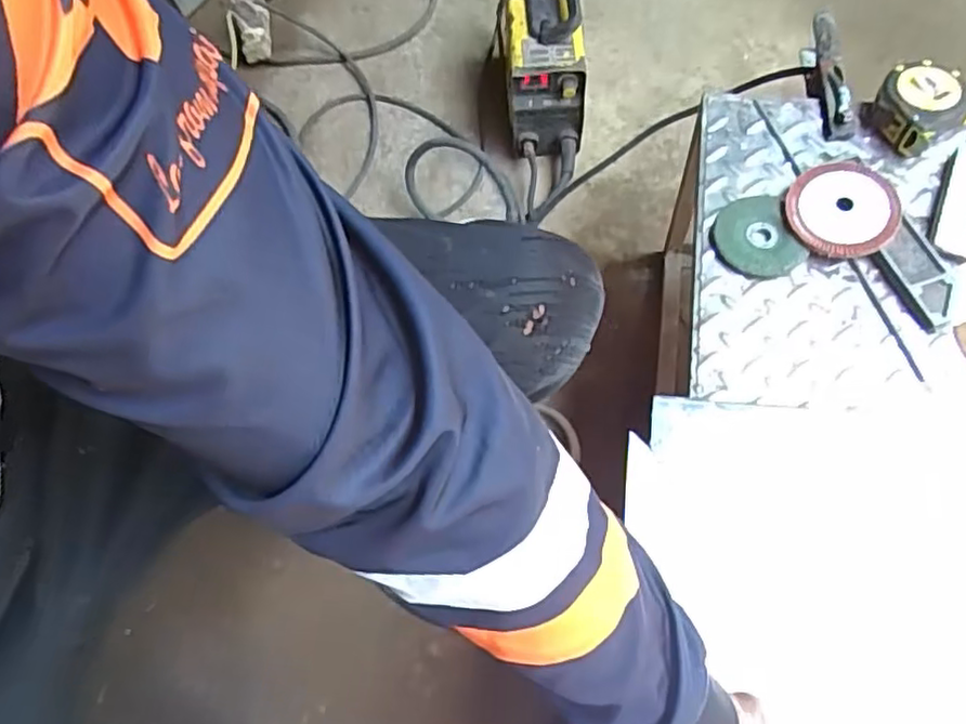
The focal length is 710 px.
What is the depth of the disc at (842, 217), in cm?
64.0
